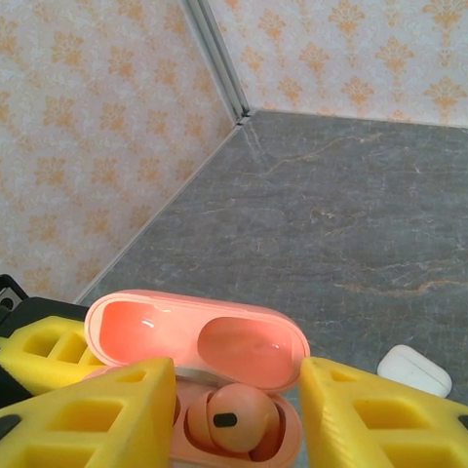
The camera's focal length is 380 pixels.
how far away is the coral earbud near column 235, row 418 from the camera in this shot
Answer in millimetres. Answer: 85
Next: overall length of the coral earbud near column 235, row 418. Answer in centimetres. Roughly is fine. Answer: 2
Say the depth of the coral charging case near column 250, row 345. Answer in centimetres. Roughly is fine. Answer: 10
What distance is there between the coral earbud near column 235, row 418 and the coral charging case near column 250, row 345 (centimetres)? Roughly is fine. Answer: 2
